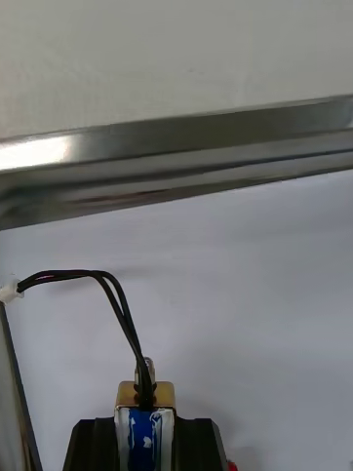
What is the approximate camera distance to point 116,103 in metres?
0.157

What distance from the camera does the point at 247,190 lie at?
0.163 metres

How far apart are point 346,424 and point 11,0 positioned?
23.1cm

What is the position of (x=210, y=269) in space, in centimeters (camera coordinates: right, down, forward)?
(1.4, 1.5, 16.3)

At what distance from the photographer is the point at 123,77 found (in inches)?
6.17

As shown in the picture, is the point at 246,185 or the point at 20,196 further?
the point at 246,185

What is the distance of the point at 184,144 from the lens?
130 millimetres

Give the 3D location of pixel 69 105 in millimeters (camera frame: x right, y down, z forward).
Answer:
(-43, -53, 154)

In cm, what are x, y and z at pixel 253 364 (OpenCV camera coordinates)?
(3.3, 5.6, 16.8)

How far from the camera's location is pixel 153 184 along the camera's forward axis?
0.503 feet

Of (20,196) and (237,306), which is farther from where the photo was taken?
(237,306)

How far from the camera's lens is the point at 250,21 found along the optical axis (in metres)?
0.163

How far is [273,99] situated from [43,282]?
4.79 inches

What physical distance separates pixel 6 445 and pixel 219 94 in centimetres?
16.6

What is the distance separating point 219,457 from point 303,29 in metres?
0.164

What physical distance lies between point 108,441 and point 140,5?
0.517 ft

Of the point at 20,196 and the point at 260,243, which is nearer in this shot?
the point at 20,196

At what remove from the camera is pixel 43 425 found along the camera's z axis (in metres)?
0.156

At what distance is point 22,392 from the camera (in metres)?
0.153

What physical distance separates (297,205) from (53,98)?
11.0cm

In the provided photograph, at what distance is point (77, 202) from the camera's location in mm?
152
